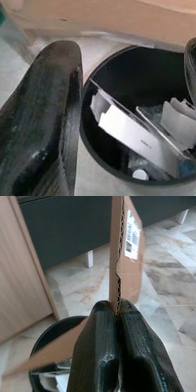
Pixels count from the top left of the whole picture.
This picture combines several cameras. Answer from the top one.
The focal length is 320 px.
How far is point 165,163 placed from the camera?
0.689m

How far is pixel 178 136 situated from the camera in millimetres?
722

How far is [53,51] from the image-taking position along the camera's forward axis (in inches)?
3.20

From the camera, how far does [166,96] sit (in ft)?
2.444

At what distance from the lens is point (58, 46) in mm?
86

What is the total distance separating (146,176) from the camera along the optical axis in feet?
2.120

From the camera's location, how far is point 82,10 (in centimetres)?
20.5

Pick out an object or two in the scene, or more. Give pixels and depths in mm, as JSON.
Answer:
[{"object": "black bin", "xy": [147, 118], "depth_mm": 701}]

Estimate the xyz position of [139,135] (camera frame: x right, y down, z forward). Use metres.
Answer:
(0.082, 0.075, 0.659)

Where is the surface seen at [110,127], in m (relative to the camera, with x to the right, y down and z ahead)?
(0.021, 0.053, 0.613)

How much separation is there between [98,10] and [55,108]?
155mm

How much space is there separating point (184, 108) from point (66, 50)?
0.666m

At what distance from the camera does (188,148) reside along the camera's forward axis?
71.3 cm
